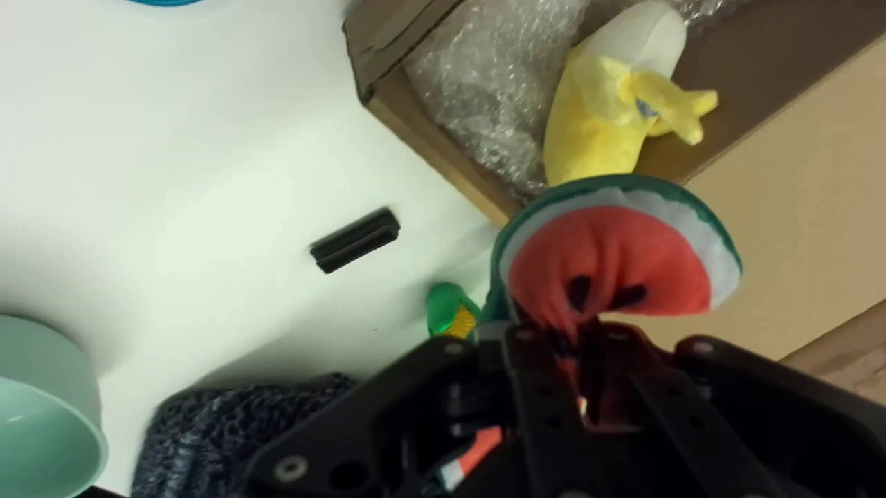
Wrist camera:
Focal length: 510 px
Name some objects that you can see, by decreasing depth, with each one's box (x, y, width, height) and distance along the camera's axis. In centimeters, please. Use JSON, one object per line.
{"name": "dark patterned cloth", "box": [132, 374, 222, 124], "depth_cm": 43.0}
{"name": "green and yellow toy", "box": [426, 282, 54, 57], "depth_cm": 41.9}
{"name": "light green cup", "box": [0, 315, 107, 183], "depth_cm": 39.8}
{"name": "black plastic clip", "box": [310, 208, 90, 66], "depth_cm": 37.6}
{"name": "cardboard box", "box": [620, 37, 266, 322], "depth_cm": 30.0}
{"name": "cardboard box", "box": [344, 0, 542, 224], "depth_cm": 29.2}
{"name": "clear bubble wrap", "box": [404, 0, 344, 201], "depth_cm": 26.1}
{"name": "yellow banana plush toy", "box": [543, 1, 175, 185], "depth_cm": 25.0}

